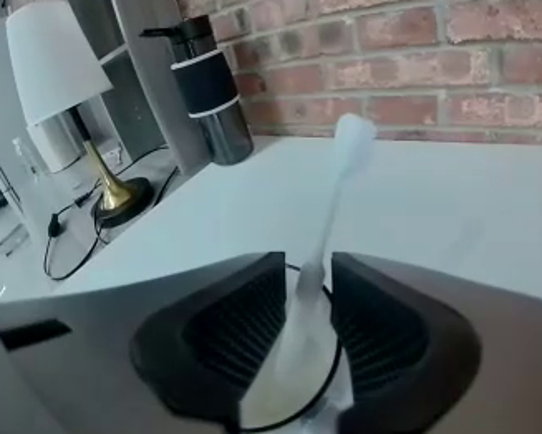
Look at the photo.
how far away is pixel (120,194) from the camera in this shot around 0.442 meters
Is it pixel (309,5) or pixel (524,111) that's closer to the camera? pixel (524,111)
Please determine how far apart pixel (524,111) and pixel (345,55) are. around 0.259 meters
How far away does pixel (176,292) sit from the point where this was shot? around 0.080 meters
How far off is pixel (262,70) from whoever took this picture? around 0.387 meters
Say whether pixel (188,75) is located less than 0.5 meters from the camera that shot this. yes
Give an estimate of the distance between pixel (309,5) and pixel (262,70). around 0.146 meters
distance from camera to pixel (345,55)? around 0.289 meters
